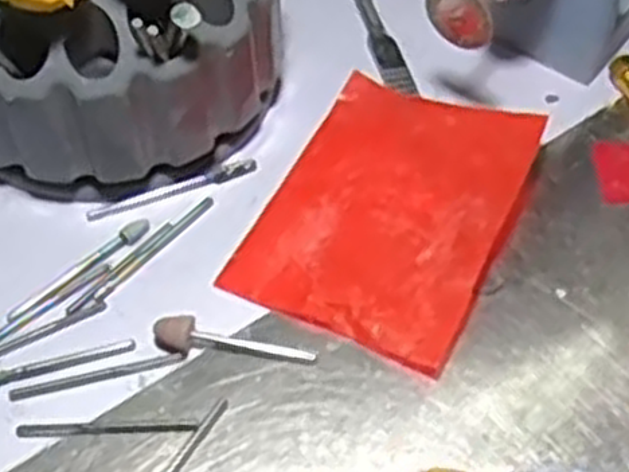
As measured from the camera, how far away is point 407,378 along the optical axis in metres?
0.256

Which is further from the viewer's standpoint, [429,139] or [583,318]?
[429,139]

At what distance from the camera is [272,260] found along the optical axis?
0.280m

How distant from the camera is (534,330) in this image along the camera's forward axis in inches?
10.39

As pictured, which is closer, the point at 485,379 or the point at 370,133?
the point at 485,379

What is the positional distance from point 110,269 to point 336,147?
0.248 feet

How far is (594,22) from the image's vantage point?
310 millimetres

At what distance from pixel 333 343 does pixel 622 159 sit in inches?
4.26

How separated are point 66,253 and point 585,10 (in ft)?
0.563

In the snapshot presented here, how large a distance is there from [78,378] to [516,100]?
15.8 cm

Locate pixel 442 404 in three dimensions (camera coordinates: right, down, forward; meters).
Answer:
(0.032, 0.042, 0.252)

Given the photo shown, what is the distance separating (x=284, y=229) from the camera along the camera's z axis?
0.939ft

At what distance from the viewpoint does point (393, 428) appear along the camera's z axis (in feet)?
0.816

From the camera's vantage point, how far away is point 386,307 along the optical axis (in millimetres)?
263

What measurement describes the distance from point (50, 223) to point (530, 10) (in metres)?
0.160

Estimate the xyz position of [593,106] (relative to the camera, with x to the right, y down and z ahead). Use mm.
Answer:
(89, -41, 316)

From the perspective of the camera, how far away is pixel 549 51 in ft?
1.055

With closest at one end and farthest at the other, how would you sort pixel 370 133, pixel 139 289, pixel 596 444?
pixel 596 444
pixel 139 289
pixel 370 133

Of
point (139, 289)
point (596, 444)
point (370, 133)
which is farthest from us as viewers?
point (370, 133)

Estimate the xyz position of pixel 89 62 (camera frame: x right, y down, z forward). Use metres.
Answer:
(-0.059, -0.046, 0.270)

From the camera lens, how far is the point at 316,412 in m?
0.252

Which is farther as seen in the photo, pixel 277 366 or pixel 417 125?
pixel 417 125

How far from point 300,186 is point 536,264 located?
0.236 ft
